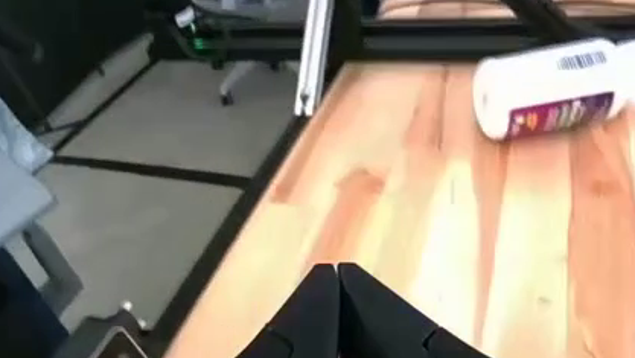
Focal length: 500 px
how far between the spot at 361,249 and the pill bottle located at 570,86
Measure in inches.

8.0

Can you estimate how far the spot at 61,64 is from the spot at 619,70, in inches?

107.8

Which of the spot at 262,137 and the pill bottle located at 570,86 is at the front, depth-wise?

pill bottle located at 570,86

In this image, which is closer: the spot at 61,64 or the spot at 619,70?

spot at 619,70

